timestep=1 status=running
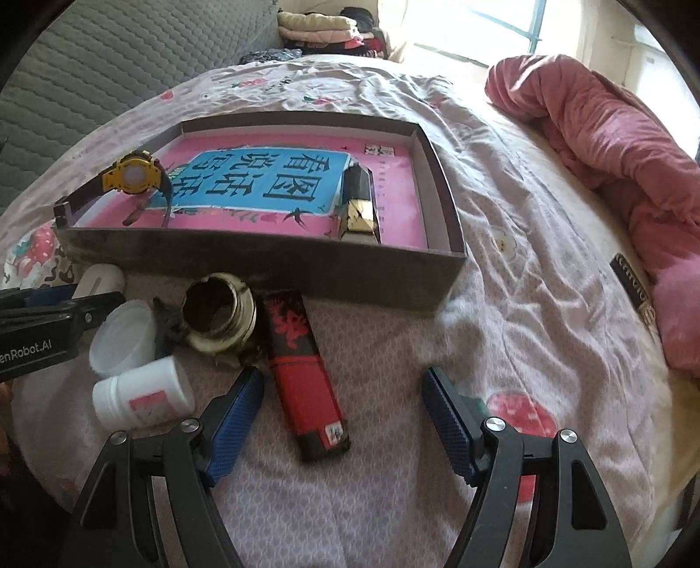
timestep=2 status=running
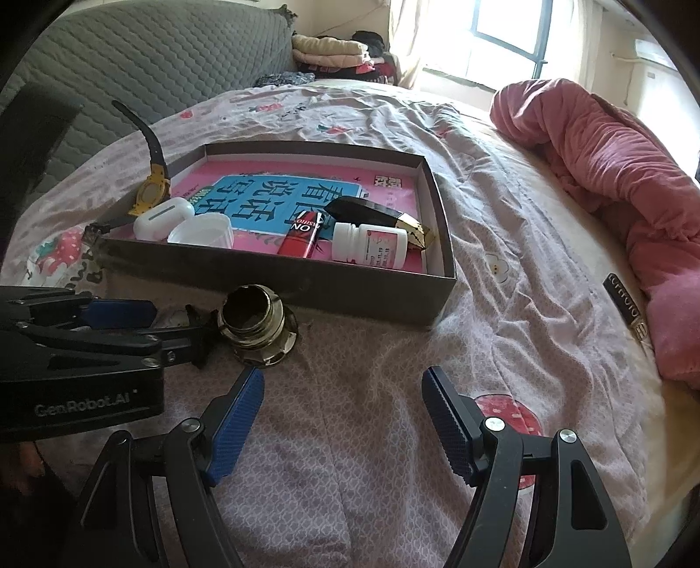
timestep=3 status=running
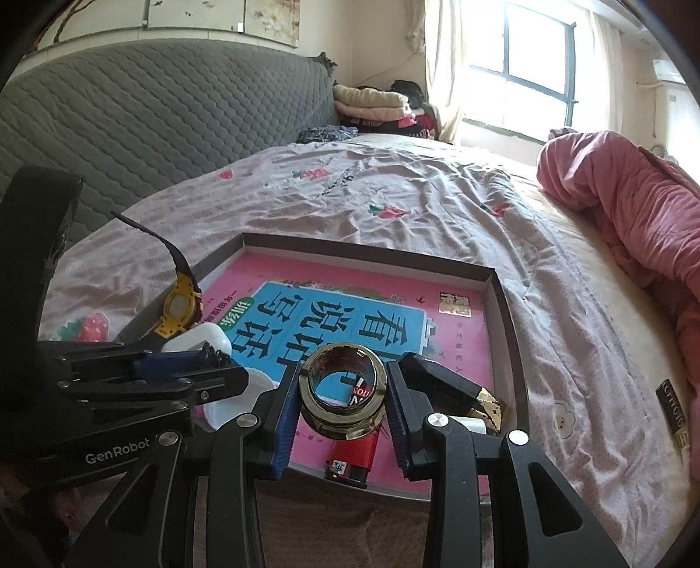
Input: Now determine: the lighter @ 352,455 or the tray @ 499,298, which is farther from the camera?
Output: the tray
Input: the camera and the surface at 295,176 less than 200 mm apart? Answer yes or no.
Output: no
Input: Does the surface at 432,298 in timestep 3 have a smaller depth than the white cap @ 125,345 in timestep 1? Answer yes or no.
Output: no
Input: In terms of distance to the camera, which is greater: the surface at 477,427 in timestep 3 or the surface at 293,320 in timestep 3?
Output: the surface at 293,320 in timestep 3
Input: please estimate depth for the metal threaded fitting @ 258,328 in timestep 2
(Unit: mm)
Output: 127 mm
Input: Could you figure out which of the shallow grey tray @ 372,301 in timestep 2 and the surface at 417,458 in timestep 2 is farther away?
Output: the shallow grey tray @ 372,301 in timestep 2
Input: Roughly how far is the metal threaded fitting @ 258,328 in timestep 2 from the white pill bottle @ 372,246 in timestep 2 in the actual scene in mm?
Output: 85 mm
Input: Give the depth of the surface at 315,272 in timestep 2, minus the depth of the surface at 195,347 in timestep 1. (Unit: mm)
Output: 40 mm
